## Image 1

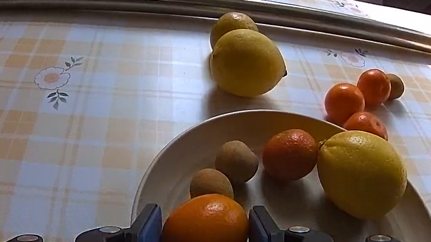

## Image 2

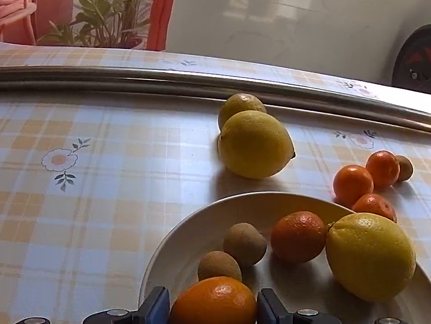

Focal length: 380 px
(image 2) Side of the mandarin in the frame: right.
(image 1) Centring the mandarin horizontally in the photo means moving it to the left.
